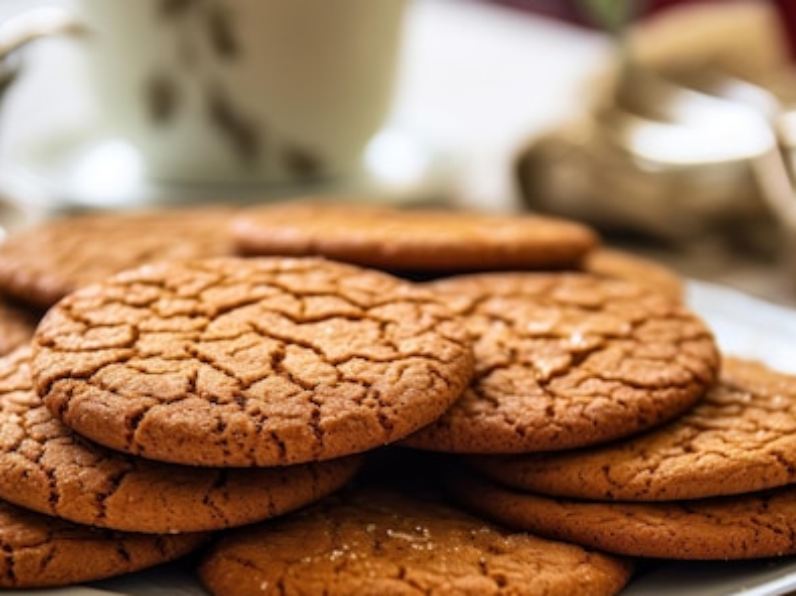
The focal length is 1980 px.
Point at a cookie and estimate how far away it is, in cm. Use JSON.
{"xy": [250, 359], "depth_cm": 34.3}
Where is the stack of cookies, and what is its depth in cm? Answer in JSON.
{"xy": [357, 421], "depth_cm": 32.6}
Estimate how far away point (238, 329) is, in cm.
35.4
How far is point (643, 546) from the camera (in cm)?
32.9
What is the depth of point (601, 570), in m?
0.325
